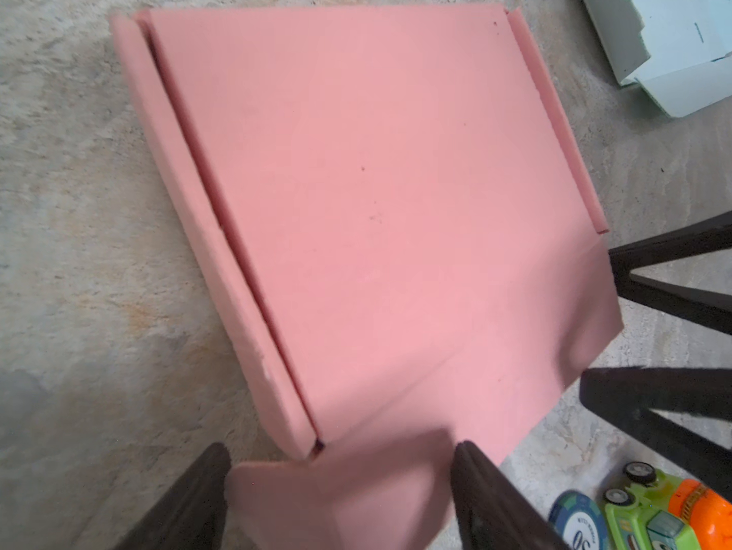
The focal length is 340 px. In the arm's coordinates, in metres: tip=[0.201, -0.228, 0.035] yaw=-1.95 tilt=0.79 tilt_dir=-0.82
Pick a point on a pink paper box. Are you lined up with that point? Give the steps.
Pink paper box: pixel (362, 140)
Spot straight below the gripper: (338, 461)
Error right in the picture ~ 0.001 m
Error up in the picture ~ 0.083 m
Picture right, in the arm's axes = (cos(yaw), sin(yaw)) = (cos(-1.95), sin(-1.95)) = (-0.370, -0.929)
Picture up, in the arm's axes = (-sin(yaw), cos(yaw)) = (0.929, -0.370)
Move = error right * picture right + error up * picture up = 0.001 * (-0.370, -0.929) + 0.083 * (0.929, -0.370) = (0.077, -0.032) m
Target = tip + move = (0.201, -0.228) + (0.077, -0.032) = (0.278, -0.260) m
Length of the move = sqrt(0.077**2 + (-0.032)**2) = 0.083 m
Lined up (within 0.02 m)? 0.083 >= 0.02, so no
